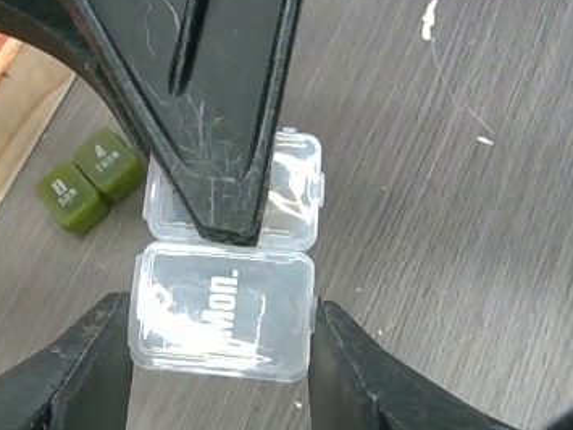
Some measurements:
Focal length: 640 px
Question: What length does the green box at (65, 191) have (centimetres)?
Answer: 4.3 cm.

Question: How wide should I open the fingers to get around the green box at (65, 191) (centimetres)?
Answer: 2.8 cm.

